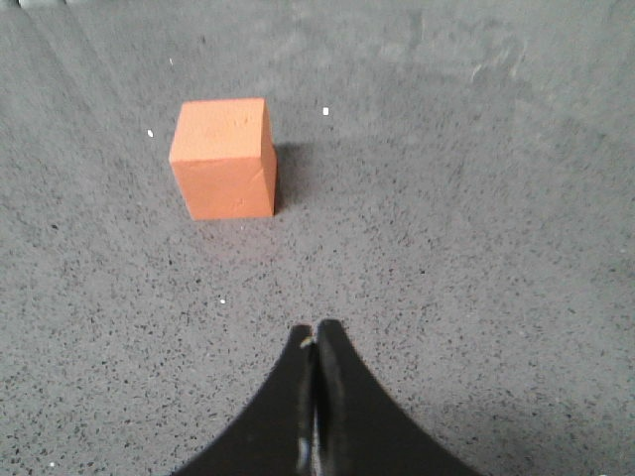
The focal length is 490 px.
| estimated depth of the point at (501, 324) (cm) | 29 |
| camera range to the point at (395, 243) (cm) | 34 |
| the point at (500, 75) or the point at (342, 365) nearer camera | point at (342, 365) |
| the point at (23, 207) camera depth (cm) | 38 |
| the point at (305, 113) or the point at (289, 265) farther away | point at (305, 113) |
